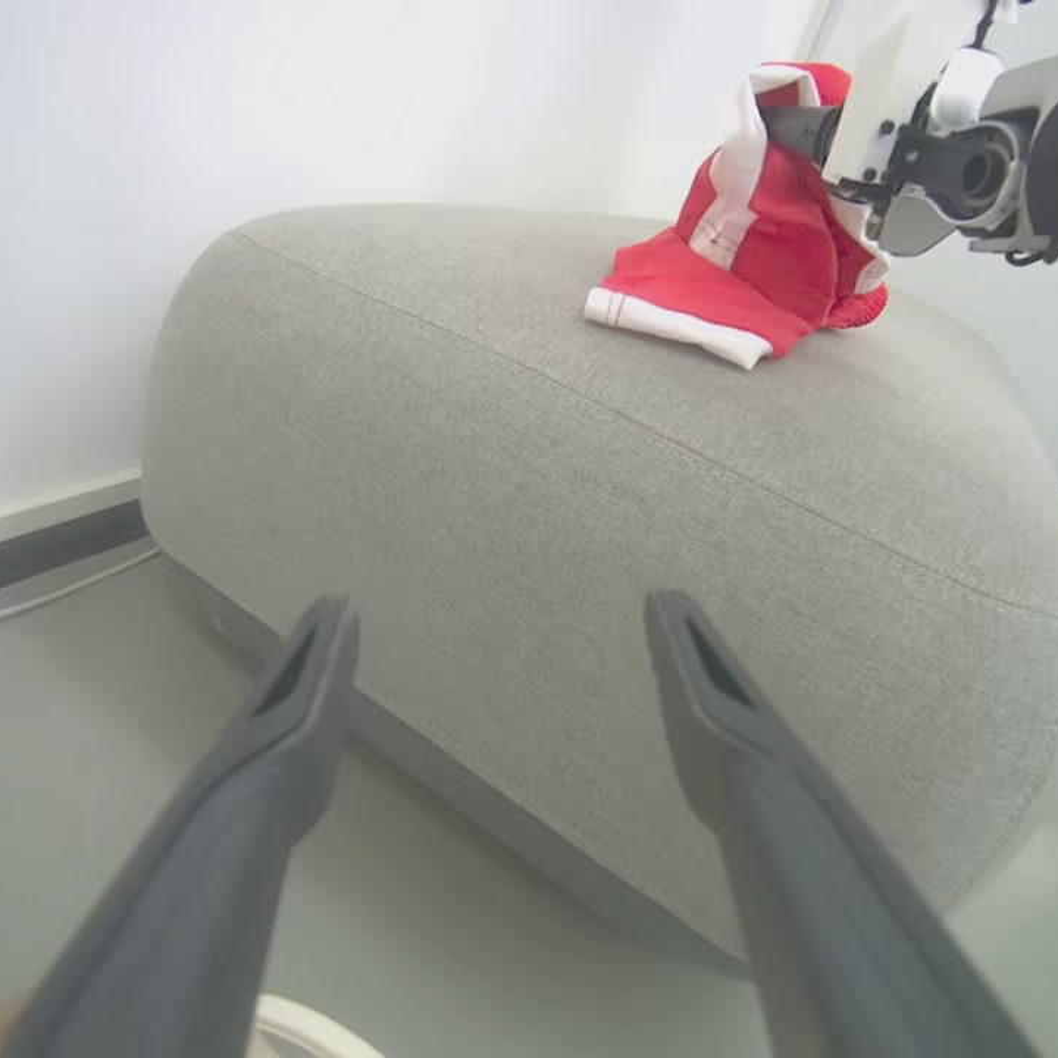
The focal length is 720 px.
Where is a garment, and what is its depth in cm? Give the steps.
Position in the image: (758, 274)
Endpoints: (695, 178), (877, 315)
Apparent size = √((877 − 695)² + (315 − 178)²) = 228 px
Real size ≈ 13.4 cm
Distance from the camera = focal length × real size ÷ apparent size = 720 × 13.4 ÷ 228 = 42.3 cm
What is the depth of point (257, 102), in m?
0.563
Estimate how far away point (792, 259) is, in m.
0.381
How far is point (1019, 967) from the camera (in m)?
0.539
